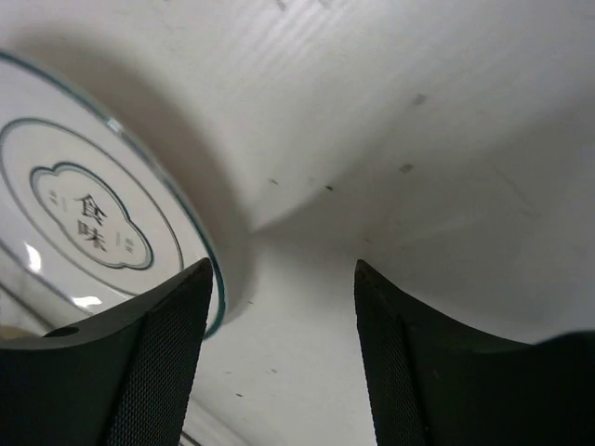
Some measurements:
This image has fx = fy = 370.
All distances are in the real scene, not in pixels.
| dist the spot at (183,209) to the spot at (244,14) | 8.9 cm. |
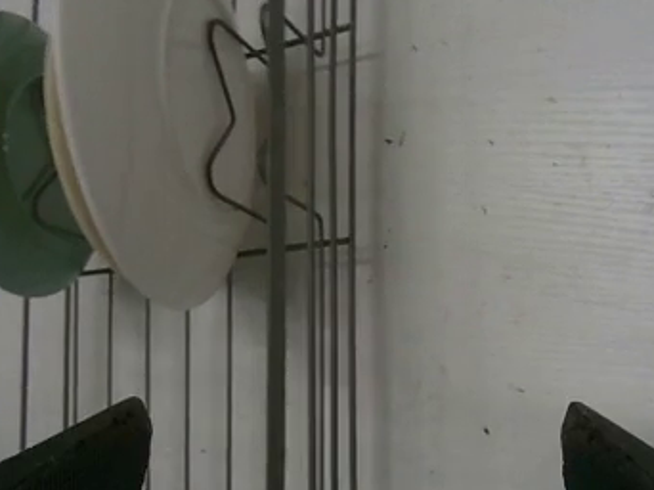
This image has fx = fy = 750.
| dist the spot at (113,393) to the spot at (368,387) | 18.8 cm. |
